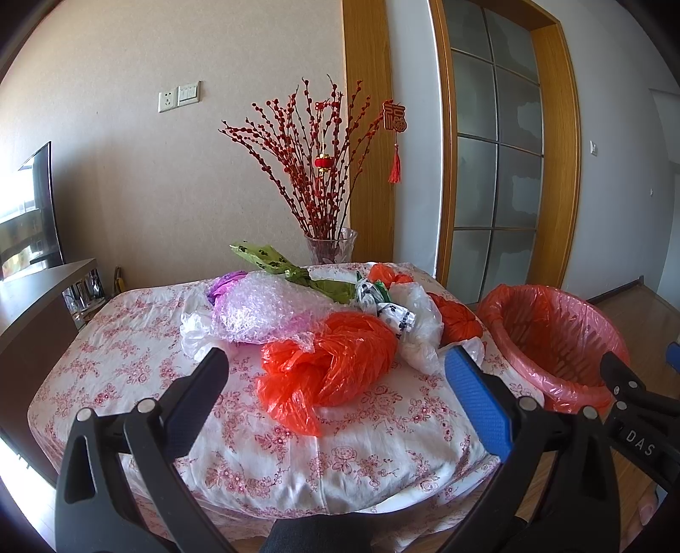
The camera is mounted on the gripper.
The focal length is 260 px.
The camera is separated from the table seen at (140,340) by 313 mm.
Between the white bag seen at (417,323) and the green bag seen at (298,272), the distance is 163 mm.
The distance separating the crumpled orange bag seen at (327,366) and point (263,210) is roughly 768 mm.
